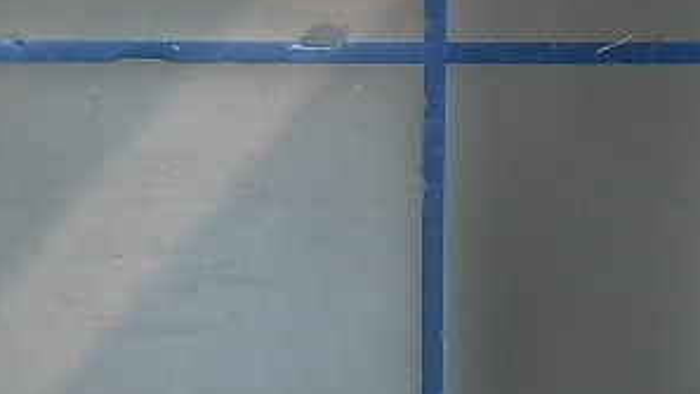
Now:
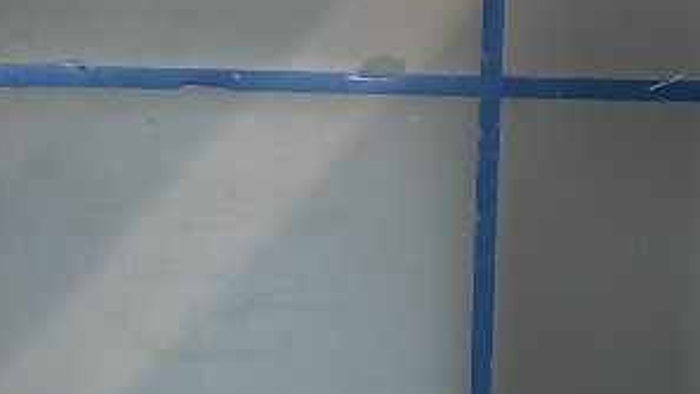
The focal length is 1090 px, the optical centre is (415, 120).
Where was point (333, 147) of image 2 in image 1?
[276, 118]
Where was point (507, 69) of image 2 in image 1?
[451, 35]
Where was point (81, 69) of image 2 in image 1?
[18, 44]
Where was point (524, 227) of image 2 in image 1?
[472, 195]
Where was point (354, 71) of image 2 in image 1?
[296, 40]
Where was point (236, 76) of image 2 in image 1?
[176, 48]
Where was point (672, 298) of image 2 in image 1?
[624, 264]
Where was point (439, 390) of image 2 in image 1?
[390, 362]
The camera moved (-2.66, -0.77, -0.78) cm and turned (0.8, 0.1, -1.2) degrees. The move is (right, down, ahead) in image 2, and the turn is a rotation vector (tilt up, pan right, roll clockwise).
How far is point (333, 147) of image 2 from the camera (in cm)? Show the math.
In image 1: (276, 118)
Lens distortion: small
Corrected for the turn = (276, 118) rotated by (-0.8, -0.1, 1.2) degrees = (274, 130)
Disparity in x = 274 - 333 = -59 px
Pixels from centre = 274 - 415 = -141 px
Depth = (focal length × move right - pixels from centre × move ahead) / disparity = (1090 × (-2.66) - (-141) × (-0.78)) / (-59) = (-2899.4 - 109.98) / (-59) = -3009.38 / (-59) = 51.0 cm
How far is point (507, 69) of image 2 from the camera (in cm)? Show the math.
In image 1: (451, 35)
Lens distortion: small
Corrected for the turn = (451, 35) rotated by (-0.8, -0.1, 1.2) degrees = (451, 51)
Disparity in x = 451 - 507 = -56 px
Pixels from centre = 451 - 415 = 36 px
Depth = (focal length × move right - pixels from centre × move ahead) / disparity = (1090 × (-2.66) - 36 × (-0.78)) / (-56) = (-2899.4 - (-28.08)) / (-56) = -2871.32 / (-56) = 51.3 cm
